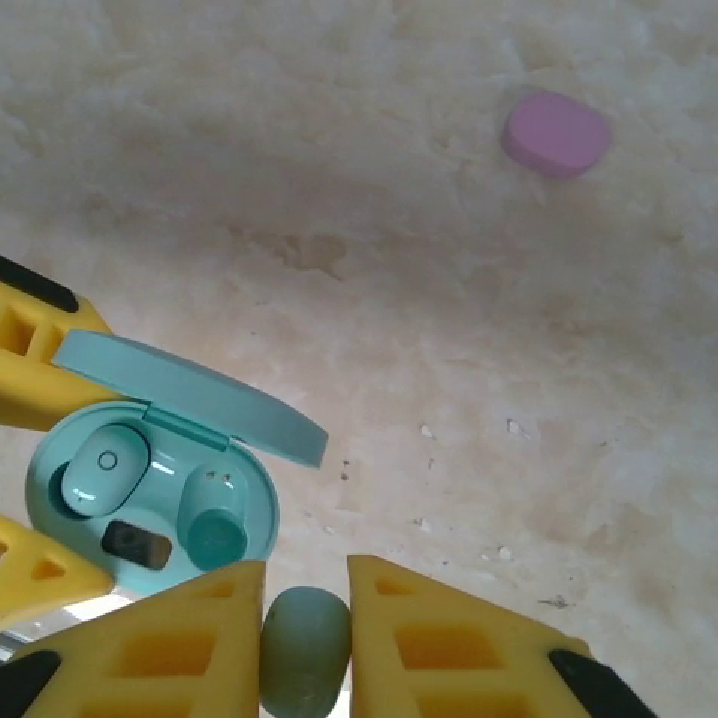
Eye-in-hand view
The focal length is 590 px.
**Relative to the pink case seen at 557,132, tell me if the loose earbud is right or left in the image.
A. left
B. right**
A.

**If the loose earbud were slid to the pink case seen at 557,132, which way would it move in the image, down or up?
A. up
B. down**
A.

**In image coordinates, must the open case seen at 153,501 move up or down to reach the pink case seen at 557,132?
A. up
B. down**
A.

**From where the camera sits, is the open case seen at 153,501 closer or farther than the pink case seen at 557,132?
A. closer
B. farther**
A.

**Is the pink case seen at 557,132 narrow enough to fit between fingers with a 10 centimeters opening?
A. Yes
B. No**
A.

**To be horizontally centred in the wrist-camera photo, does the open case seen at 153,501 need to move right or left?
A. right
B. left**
A.

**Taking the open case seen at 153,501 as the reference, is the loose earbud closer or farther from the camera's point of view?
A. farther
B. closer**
B.

